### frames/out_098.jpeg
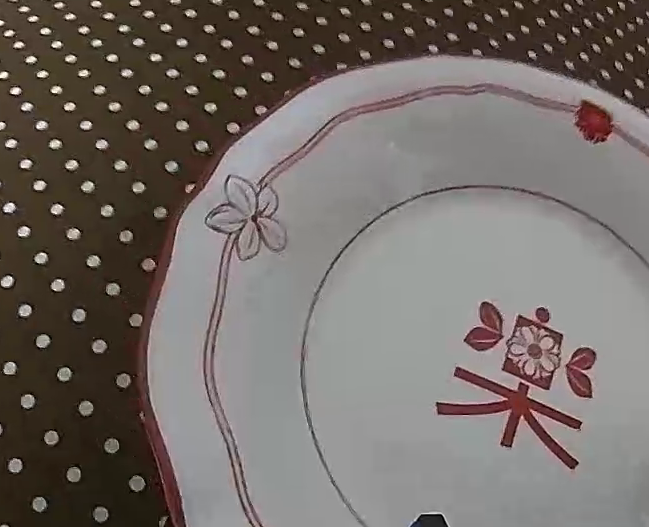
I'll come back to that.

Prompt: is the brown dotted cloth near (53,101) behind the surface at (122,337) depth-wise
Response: Yes.

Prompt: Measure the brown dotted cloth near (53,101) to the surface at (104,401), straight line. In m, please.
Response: 0.109

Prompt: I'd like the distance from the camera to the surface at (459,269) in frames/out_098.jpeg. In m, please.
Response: 0.156

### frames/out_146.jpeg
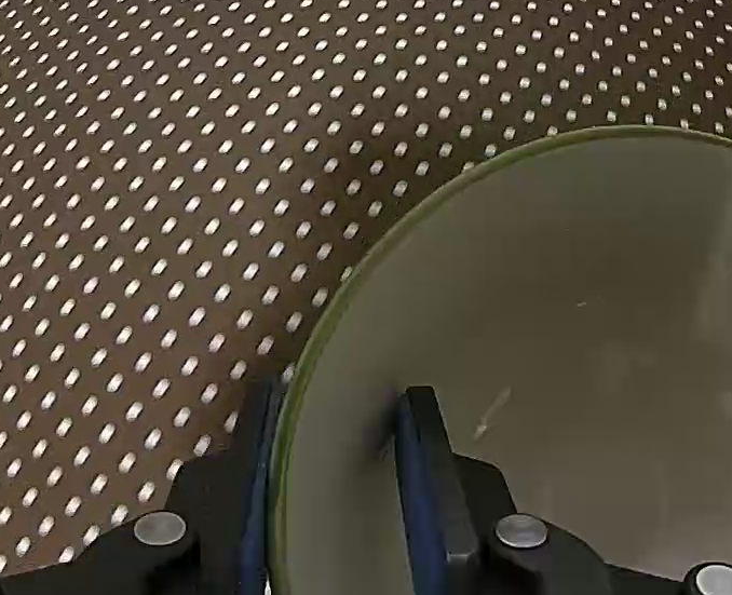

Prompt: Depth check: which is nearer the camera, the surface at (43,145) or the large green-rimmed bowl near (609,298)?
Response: large green-rimmed bowl near (609,298)

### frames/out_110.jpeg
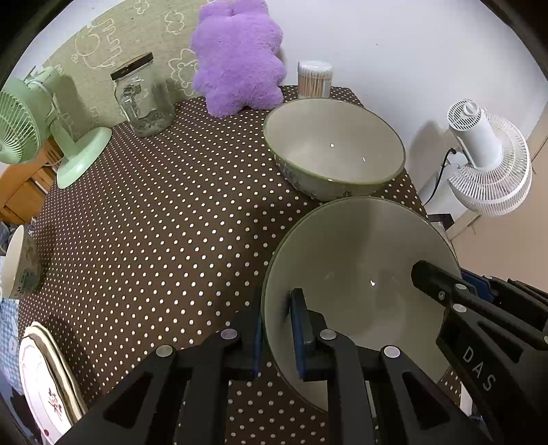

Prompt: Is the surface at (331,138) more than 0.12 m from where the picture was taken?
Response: Yes.

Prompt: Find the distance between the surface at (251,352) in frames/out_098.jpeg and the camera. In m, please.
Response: 0.128

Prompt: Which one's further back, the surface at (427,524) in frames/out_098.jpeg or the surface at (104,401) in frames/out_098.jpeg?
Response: surface at (104,401) in frames/out_098.jpeg

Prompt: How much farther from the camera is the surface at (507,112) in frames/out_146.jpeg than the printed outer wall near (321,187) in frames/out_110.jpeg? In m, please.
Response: 0.093

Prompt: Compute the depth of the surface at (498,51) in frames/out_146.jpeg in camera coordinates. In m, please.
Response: 0.248

